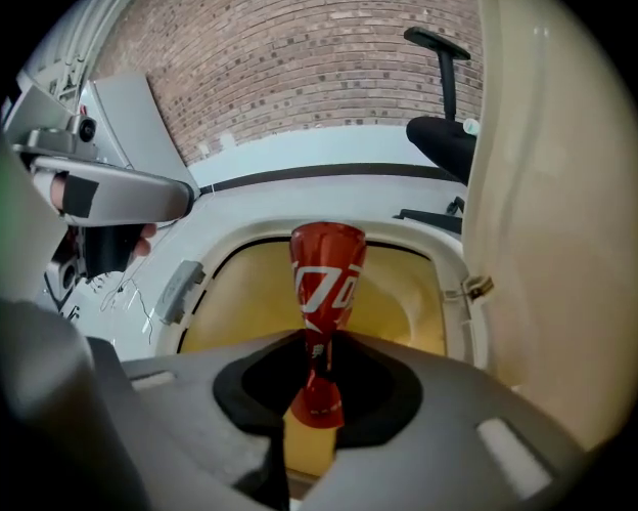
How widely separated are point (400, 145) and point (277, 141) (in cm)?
87.1

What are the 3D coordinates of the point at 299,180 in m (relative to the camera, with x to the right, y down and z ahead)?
(-0.156, -0.582, 1.132)

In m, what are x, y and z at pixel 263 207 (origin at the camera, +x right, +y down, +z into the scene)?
(-0.369, -0.318, 0.968)

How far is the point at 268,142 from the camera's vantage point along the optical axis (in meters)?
0.993

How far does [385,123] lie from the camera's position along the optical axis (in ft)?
2.525

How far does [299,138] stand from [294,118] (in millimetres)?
146

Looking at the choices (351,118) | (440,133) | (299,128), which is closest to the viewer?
(440,133)

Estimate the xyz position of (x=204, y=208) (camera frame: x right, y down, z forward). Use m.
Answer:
(-1.003, -0.415, 1.154)

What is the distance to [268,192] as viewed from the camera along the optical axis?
43.40 inches

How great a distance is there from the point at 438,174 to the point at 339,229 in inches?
51.25

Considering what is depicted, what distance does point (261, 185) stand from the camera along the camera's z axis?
3.945 feet

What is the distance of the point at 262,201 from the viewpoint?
102.4 centimetres

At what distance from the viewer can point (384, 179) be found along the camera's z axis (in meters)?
0.972

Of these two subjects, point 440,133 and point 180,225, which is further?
point 180,225

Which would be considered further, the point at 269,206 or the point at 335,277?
the point at 269,206

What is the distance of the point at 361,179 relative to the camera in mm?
1009

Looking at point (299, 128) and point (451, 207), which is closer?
point (451, 207)

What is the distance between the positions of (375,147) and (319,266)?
115.8cm

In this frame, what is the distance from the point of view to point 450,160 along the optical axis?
225mm

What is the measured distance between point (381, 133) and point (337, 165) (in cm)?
37.6

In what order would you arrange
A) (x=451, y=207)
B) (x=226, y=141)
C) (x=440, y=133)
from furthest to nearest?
(x=226, y=141) > (x=451, y=207) > (x=440, y=133)

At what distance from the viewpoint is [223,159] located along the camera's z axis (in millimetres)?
1120

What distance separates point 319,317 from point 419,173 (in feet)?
4.196
